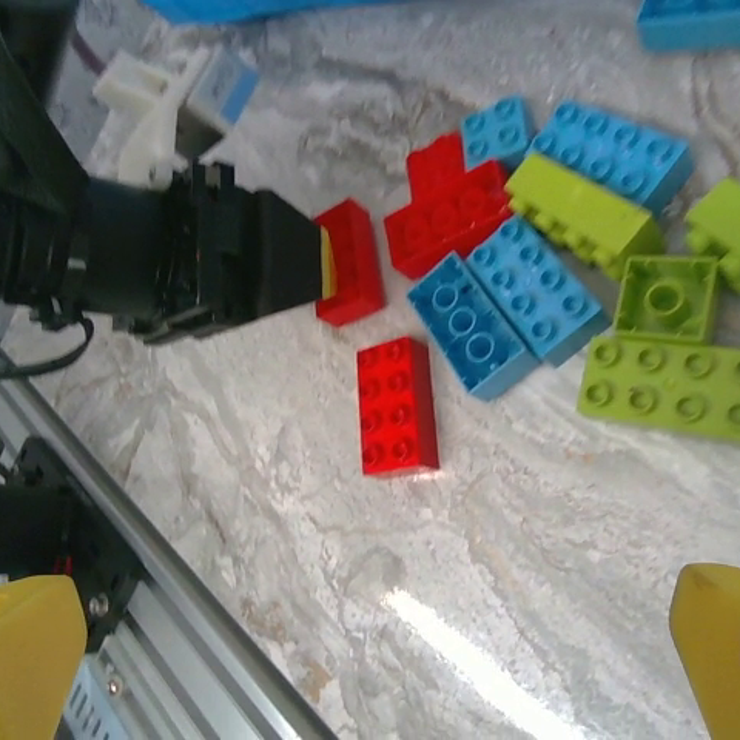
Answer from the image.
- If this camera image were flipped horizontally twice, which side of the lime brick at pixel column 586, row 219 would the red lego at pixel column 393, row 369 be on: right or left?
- Left.
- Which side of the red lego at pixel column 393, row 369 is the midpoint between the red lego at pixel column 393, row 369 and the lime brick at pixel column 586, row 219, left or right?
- Right.
